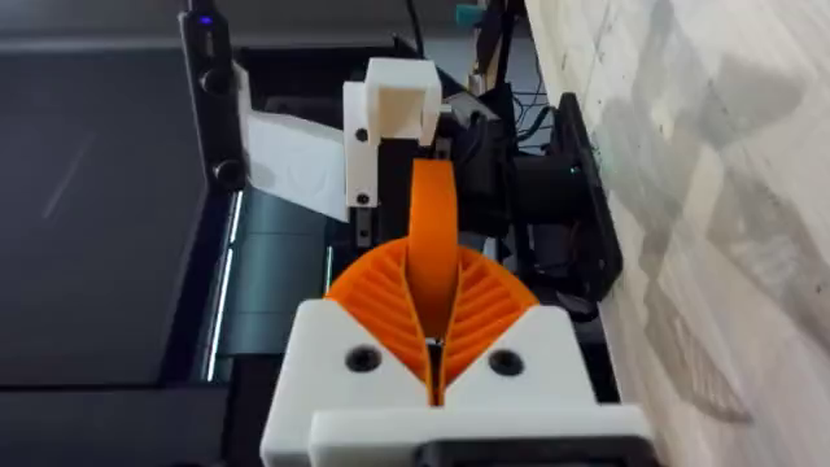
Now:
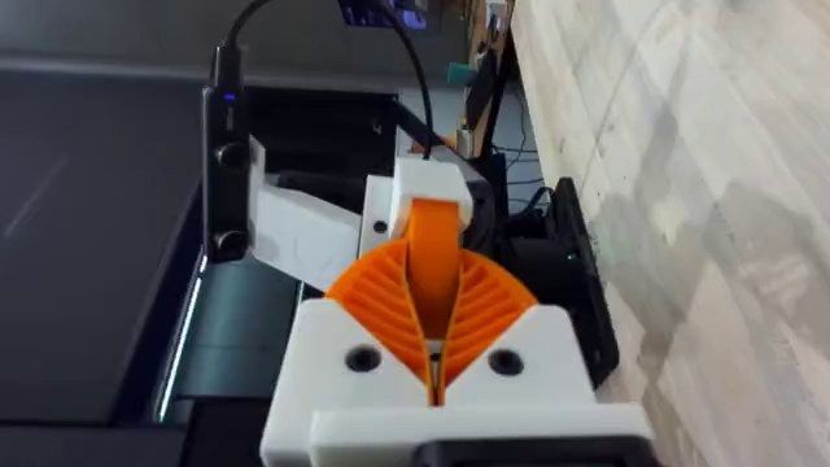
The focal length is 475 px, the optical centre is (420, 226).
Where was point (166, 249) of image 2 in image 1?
[194, 218]
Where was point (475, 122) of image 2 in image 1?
[486, 64]
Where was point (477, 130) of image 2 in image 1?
[489, 72]
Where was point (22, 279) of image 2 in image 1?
[64, 255]
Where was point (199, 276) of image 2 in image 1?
[230, 247]
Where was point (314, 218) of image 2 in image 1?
[300, 137]
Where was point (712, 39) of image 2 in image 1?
out of view
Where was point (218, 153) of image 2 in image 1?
[202, 81]
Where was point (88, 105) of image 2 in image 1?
[105, 82]
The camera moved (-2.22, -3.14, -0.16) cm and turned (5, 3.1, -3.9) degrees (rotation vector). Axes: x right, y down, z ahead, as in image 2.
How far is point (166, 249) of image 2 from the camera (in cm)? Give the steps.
In image 1: (194, 218)
Lens distortion: small
Without the rotation = (194, 218) rotated by (-5, -3.1, 3.9) degrees = (161, 243)
Parallax in y = 243 - 249 = -6 px, too small to triangulate
Estimated depth ~ 242.3 cm
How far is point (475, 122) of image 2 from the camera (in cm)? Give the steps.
In image 1: (486, 64)
Lens distortion: small
Without the rotation = (486, 64) rotated by (-5, -3.1, 3.9) degrees = (468, 114)
Parallax in y = 114 - 122 = -8 px, too small to triangulate
Estimated depth ~ 174.7 cm
